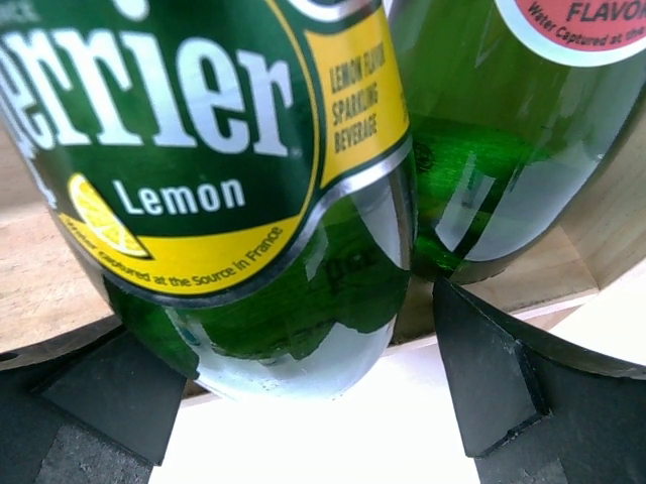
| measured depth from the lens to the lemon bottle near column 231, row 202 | 6.0 cm. |
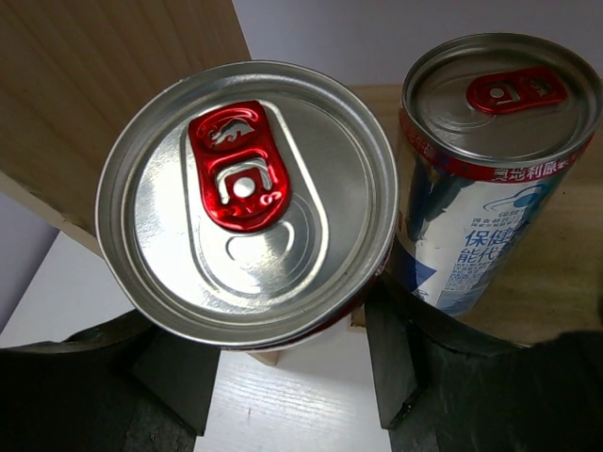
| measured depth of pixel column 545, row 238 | 21.6 cm. |
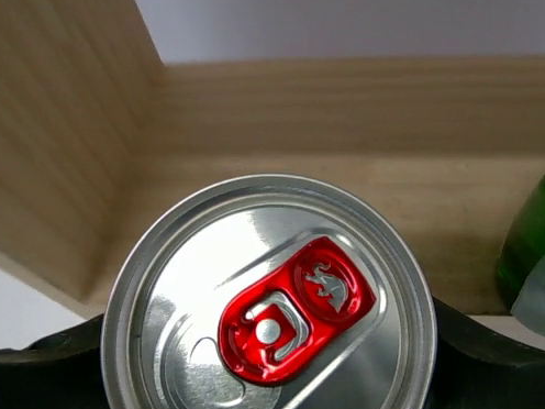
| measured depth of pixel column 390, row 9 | 35.9 cm. |
